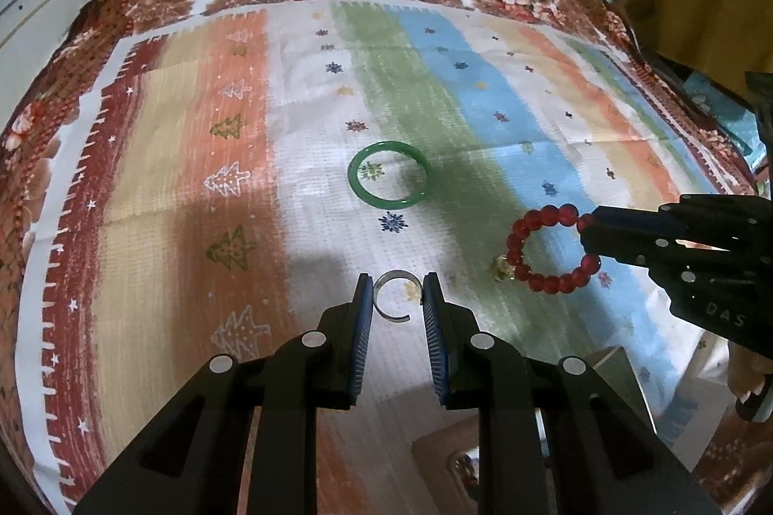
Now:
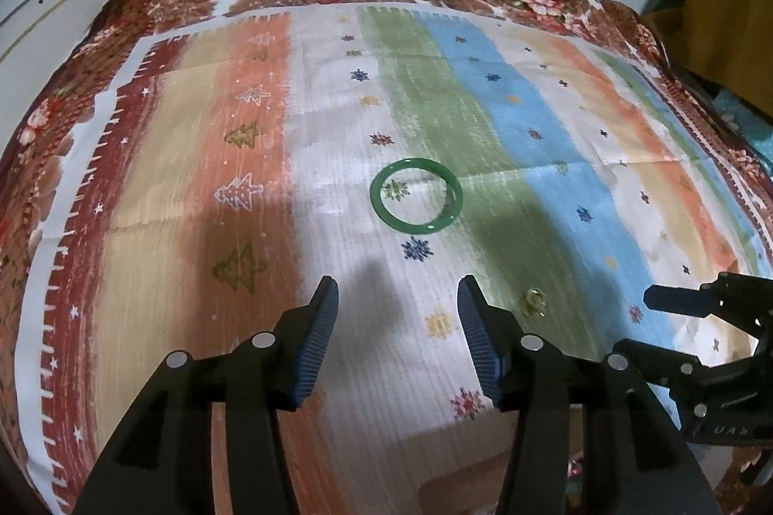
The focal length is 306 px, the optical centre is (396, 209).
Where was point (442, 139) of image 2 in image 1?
[413, 124]
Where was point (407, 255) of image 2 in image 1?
[384, 228]
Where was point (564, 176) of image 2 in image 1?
[529, 154]
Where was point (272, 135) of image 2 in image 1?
[255, 125]
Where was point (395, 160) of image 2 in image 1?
[369, 143]
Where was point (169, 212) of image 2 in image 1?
[161, 202]
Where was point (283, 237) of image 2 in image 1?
[271, 218]
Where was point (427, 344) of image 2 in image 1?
[407, 307]
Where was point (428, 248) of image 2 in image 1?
[403, 221]
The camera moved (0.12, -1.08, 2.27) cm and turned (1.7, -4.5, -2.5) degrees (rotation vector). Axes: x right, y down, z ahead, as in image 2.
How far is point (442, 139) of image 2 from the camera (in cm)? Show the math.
Match in image 1: (413, 124)
Lens distortion: small
Corrected for the turn = (413, 124) rotated by (-1.7, 4.5, 2.5) degrees = (441, 134)
Disparity in y = 134 − 139 = -5 px, too small to triangulate
Depth ≈ 30.0 cm
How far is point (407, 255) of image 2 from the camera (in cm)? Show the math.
Match in image 1: (384, 228)
Lens distortion: small
Corrected for the turn = (384, 228) rotated by (-1.7, 4.5, 2.5) degrees = (407, 237)
Disparity in y = 237 − 255 = -18 px
Pixels from centre = 237 − 209 = 28 px
Depth = (focal length × move down − pixels from centre × move ahead) ÷ disparity = (306 × (-1.08) − 28 × 2.27) ÷ (-18) = (-330.48 − 63.56) ÷ (-18) = -394.04 ÷ (-18) = 21.9 cm
